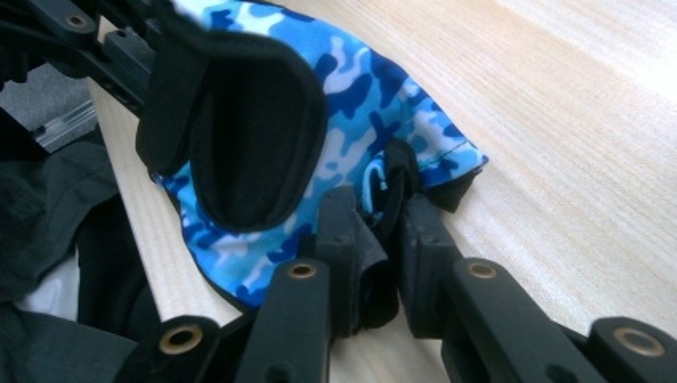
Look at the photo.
From where the picture was taken, the spot at pixel (409, 106) is about 87 millimeters away.
From the viewpoint of this photo, the spot at pixel (631, 302) is 97 millimeters away.
Of the spot at pixel (425, 122) and the spot at pixel (31, 153), the lower depth value goes to the spot at pixel (425, 122).
The range from the camera to the spot at pixel (553, 83) is 135 millimeters.
The distance from the spot at pixel (409, 106) to the spot at pixel (318, 31) is 29 millimeters.
